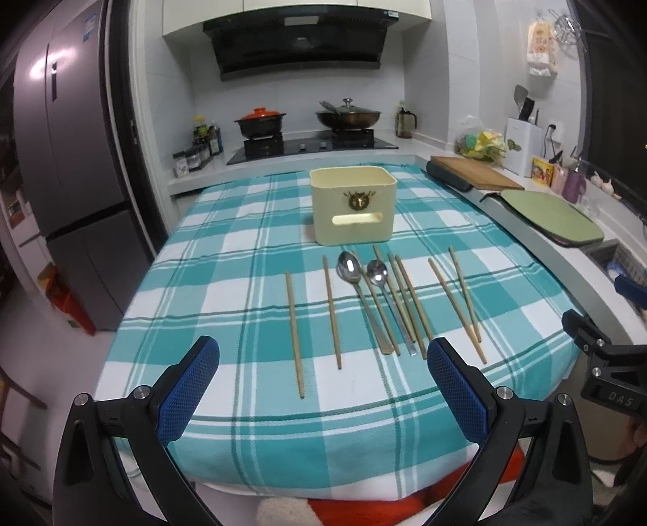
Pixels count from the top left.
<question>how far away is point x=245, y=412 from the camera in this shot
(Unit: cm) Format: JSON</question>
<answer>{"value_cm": 23}</answer>
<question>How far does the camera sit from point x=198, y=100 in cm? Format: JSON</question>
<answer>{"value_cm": 106}</answer>
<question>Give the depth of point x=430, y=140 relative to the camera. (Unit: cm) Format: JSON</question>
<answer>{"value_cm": 108}</answer>
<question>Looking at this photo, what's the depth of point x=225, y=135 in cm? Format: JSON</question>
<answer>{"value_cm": 123}</answer>
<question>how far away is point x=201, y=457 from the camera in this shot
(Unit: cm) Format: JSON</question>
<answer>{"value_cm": 19}</answer>
